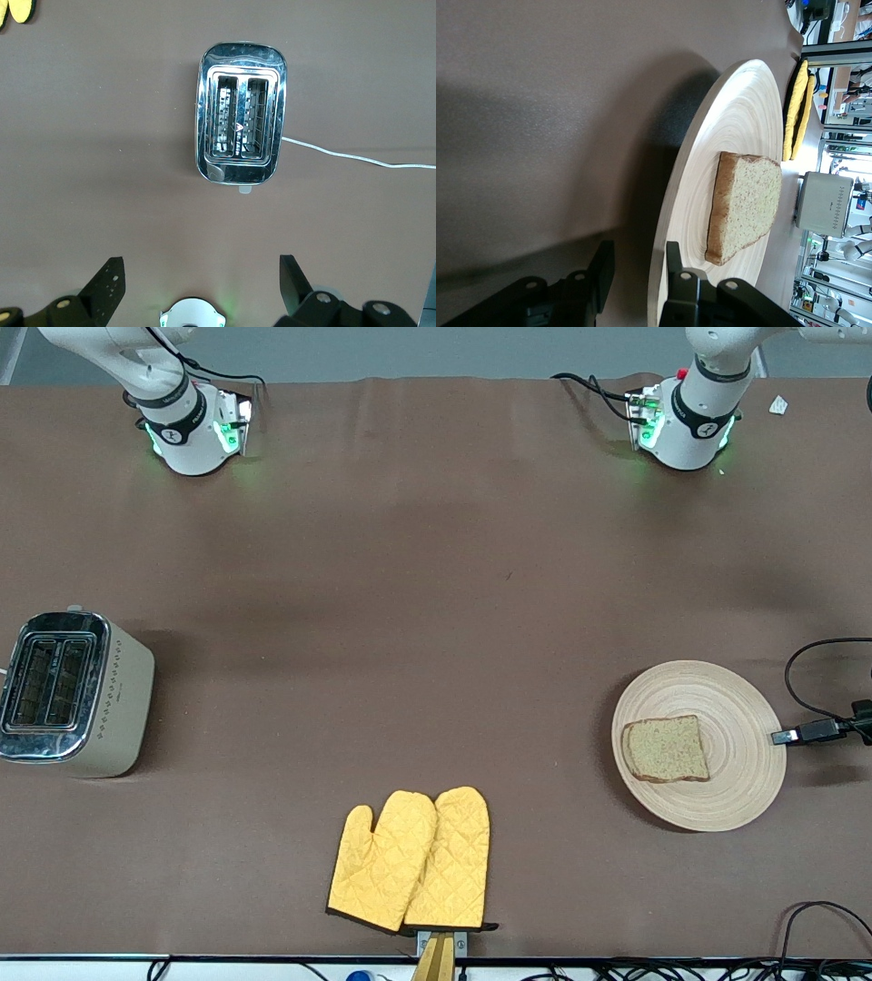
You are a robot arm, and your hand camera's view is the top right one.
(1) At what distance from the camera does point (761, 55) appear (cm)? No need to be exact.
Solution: 39 centimeters
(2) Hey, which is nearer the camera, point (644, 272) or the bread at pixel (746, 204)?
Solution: Point (644, 272)
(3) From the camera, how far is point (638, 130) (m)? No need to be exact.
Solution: 0.18 meters
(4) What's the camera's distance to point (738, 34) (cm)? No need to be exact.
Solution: 31 centimeters
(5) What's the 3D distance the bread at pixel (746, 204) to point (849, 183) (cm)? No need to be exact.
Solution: 96 centimeters
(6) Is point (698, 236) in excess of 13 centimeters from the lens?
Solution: Yep
